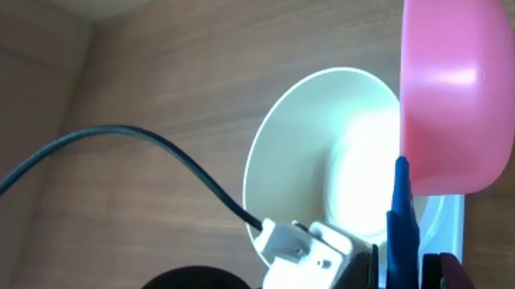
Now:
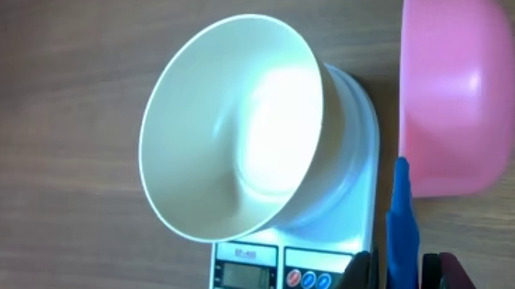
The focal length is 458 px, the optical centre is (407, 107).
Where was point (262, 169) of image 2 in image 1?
[352, 211]
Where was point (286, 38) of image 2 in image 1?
[373, 89]
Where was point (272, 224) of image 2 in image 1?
hidden
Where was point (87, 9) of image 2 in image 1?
[195, 61]
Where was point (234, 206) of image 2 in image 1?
hidden
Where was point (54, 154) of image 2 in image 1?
[166, 193]
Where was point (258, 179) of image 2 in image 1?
[345, 219]
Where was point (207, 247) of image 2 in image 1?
hidden
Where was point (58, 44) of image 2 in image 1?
[170, 93]
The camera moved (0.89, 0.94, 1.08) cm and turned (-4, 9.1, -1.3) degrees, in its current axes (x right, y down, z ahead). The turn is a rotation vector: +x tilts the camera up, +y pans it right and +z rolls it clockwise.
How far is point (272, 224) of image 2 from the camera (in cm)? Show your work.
Match in image 1: hidden, so can't triangulate
Estimated depth ≈ 30.4 cm
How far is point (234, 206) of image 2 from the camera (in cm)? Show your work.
Match in image 1: hidden, so can't triangulate
Estimated depth ≈ 37.1 cm
